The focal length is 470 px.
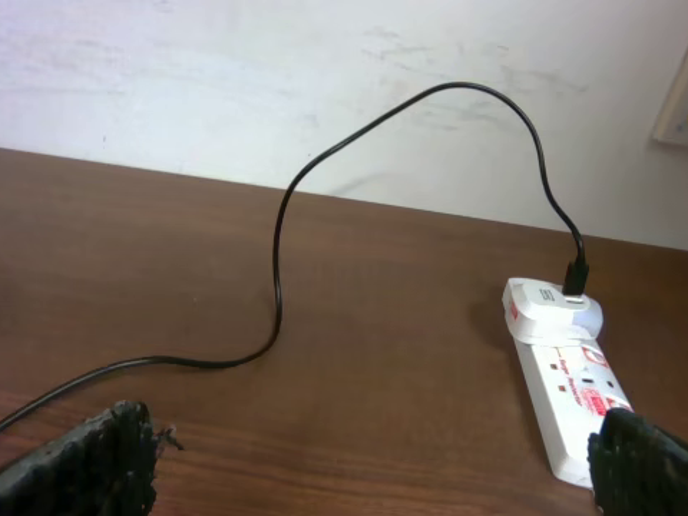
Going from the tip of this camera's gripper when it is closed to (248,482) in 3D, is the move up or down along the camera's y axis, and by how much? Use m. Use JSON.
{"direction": "down", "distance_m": 0.091}

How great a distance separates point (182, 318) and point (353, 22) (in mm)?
367

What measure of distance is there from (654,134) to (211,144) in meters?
0.55

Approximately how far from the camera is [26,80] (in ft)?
1.94

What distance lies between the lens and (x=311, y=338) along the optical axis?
14.73 inches

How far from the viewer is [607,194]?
0.59 meters

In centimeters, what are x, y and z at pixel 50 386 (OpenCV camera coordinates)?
(-18.6, 8.2, 31.0)

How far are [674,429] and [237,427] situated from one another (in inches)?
12.37

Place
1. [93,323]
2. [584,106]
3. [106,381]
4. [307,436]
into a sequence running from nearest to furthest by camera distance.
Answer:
[307,436] < [106,381] < [93,323] < [584,106]

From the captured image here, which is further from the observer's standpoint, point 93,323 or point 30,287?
point 30,287

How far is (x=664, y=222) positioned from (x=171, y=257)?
616 mm

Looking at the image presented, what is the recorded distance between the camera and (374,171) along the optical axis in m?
0.60

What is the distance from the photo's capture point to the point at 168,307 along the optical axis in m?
0.39

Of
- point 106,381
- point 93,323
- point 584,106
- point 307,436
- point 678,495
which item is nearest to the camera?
point 678,495

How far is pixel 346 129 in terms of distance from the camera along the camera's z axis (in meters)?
0.58

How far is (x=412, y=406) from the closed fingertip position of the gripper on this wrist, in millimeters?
242

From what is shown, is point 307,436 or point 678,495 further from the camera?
point 307,436

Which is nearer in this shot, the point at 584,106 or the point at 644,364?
the point at 644,364

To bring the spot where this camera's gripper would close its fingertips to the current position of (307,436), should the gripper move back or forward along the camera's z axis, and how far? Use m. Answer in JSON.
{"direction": "forward", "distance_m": 0.199}

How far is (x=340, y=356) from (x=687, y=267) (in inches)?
19.62

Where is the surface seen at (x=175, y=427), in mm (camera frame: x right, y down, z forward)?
(-102, 103, 291)

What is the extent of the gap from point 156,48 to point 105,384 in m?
0.41

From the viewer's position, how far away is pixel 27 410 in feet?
0.95

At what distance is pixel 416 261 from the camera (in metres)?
0.50

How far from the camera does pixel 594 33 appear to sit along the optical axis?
0.49 meters

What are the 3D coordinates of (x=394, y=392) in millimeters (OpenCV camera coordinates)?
(37, 96, 333)

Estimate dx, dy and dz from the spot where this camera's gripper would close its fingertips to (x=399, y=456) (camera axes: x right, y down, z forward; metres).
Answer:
(0.028, 0.089, 0.192)
